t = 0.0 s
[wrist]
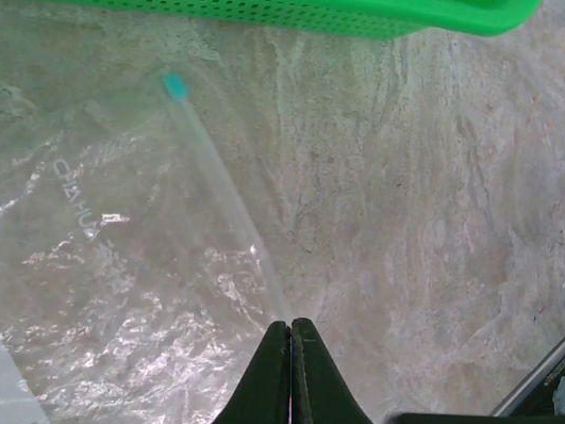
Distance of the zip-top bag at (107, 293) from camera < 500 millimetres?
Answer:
yes
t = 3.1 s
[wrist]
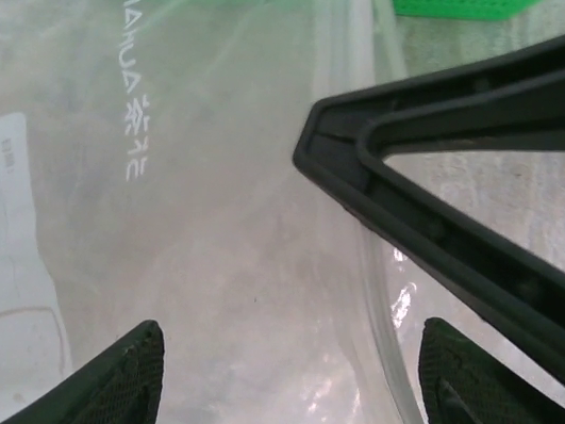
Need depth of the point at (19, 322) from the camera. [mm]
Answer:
The distance between the camera and the point at (19, 322) comes out to 226 millimetres.
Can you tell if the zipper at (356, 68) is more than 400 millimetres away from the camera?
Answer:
no
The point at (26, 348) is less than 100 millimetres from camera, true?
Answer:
no
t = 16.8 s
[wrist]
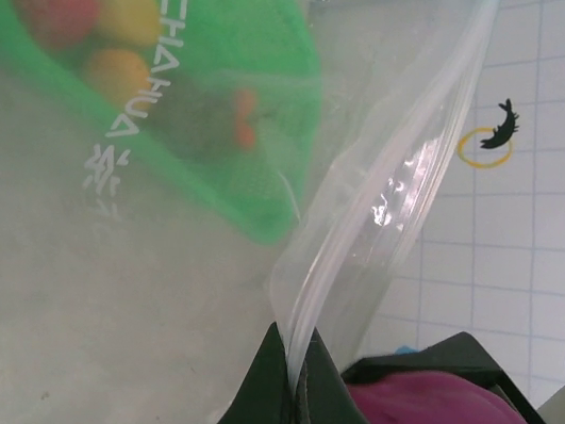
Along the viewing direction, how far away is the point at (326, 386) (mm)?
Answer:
Along the camera's viewing axis, the point at (326, 386) is 66 millimetres out.
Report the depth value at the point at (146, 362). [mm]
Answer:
In this image, the depth of the point at (146, 362) is roughly 426 millimetres.
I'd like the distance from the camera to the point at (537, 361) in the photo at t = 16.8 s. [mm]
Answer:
The range from the camera to the point at (537, 361) in the photo at t = 16.8 s is 627 millimetres.
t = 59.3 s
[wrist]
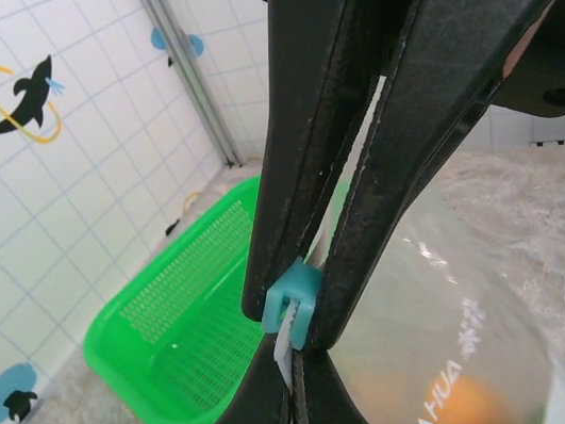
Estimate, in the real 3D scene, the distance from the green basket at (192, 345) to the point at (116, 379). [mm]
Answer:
From the green basket at (192, 345) to the point at (116, 379) it is 135 millimetres.
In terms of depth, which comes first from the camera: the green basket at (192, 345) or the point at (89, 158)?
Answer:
In this photo, of the green basket at (192, 345) and the point at (89, 158), the one closer to the camera is the green basket at (192, 345).
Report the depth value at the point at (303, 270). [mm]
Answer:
Along the camera's viewing axis, the point at (303, 270) is 75 millimetres out.
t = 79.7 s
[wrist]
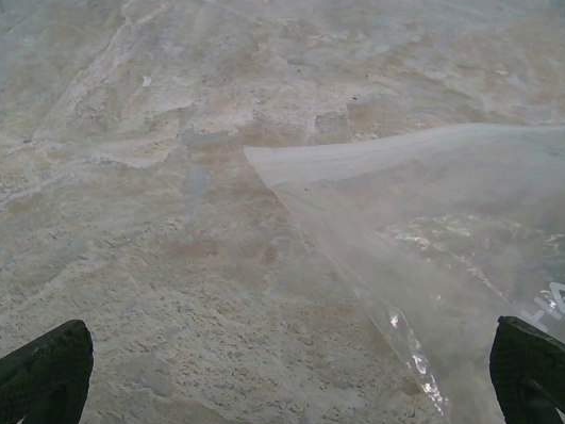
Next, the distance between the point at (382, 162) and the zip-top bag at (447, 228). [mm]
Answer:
The real-world distance between the point at (382, 162) and the zip-top bag at (447, 228) is approximately 47 millimetres.
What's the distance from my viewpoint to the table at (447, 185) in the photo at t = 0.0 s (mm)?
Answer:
Measured from the camera, the table at (447, 185) in the photo at t = 0.0 s is 333 millimetres away.
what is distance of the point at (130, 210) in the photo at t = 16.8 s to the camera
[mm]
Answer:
The point at (130, 210) in the photo at t = 16.8 s sits 389 millimetres from the camera.
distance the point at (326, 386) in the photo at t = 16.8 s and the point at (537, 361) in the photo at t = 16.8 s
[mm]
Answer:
The vector from the point at (326, 386) in the photo at t = 16.8 s to the point at (537, 361) in the photo at t = 16.8 s has a length of 705 millimetres.
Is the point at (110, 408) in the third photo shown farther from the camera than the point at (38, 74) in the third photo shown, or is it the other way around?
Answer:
Comparing the point at (110, 408) in the third photo shown with the point at (38, 74) in the third photo shown, the object at greater depth is the point at (110, 408) in the third photo shown.
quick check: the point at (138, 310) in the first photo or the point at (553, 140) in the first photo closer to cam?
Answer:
Of the point at (138, 310) in the first photo and the point at (553, 140) in the first photo, the lower depth value goes to the point at (138, 310) in the first photo.
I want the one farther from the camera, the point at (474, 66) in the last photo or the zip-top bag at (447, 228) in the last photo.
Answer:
Out of the point at (474, 66) in the last photo and the zip-top bag at (447, 228) in the last photo, the one further from the camera is the point at (474, 66) in the last photo.
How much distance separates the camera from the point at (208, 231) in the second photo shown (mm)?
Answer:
From the lens, the point at (208, 231) in the second photo shown is about 245 millimetres away.
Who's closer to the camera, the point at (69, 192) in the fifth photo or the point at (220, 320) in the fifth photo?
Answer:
Of the point at (220, 320) in the fifth photo and the point at (69, 192) in the fifth photo, the one nearer the lens is the point at (220, 320) in the fifth photo.
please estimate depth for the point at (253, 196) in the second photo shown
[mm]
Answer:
The camera sees the point at (253, 196) in the second photo shown at a depth of 251 millimetres.
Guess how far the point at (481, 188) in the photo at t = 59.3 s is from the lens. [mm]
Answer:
The point at (481, 188) in the photo at t = 59.3 s is at a depth of 626 millimetres.
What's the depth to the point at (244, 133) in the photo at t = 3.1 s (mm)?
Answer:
Seen from the camera, the point at (244, 133) in the photo at t = 3.1 s lies at a depth of 256 millimetres.
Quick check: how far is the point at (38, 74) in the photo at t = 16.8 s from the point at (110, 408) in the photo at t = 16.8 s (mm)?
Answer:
The point at (110, 408) in the photo at t = 16.8 s lies at a distance from the point at (38, 74) in the photo at t = 16.8 s of about 295 millimetres.
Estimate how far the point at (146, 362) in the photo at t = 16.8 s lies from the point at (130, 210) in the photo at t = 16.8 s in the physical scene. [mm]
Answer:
The distance of the point at (130, 210) in the photo at t = 16.8 s from the point at (146, 362) in the photo at t = 16.8 s is about 158 millimetres.
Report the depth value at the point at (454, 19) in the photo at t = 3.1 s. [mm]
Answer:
The distance between the camera and the point at (454, 19) in the photo at t = 3.1 s comes out to 286 millimetres.
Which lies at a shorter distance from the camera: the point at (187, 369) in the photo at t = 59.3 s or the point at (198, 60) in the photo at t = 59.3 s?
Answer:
Out of the point at (187, 369) in the photo at t = 59.3 s and the point at (198, 60) in the photo at t = 59.3 s, closest to the camera is the point at (187, 369) in the photo at t = 59.3 s.
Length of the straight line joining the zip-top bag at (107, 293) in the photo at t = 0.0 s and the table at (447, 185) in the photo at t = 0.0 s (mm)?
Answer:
The segment joining the zip-top bag at (107, 293) in the photo at t = 0.0 s and the table at (447, 185) in the photo at t = 0.0 s has a length of 259 millimetres.
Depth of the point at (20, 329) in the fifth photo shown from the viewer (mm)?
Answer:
Measured from the camera, the point at (20, 329) in the fifth photo shown is 141 millimetres away.
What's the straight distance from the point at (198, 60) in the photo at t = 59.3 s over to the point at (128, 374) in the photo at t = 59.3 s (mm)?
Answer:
Measured in 3D, the distance from the point at (198, 60) in the photo at t = 59.3 s to the point at (128, 374) in the photo at t = 59.3 s is 646 millimetres.
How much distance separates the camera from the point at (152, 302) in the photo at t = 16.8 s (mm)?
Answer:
As far as I can tell, the point at (152, 302) in the photo at t = 16.8 s is 429 millimetres from the camera.
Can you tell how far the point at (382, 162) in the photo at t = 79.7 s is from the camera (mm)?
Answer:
The point at (382, 162) in the photo at t = 79.7 s sits 207 millimetres from the camera.
